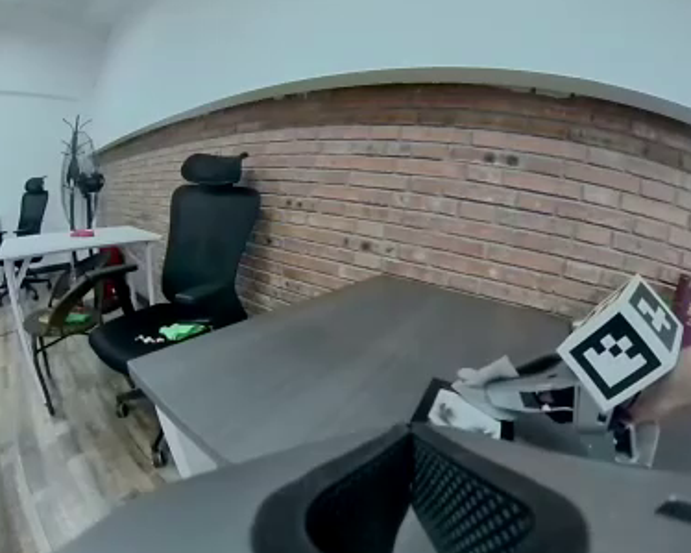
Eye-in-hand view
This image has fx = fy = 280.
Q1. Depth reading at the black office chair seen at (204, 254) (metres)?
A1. 1.26 metres.

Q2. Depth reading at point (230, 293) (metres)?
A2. 1.21 metres.

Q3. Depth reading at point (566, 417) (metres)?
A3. 0.20 metres.

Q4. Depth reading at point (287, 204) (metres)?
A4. 1.24 metres.

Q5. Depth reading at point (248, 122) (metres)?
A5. 1.33 metres.

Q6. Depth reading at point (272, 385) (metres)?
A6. 0.36 metres.

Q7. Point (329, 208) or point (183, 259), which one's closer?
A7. Point (329, 208).

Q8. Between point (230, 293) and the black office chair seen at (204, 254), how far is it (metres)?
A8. 0.24 metres.

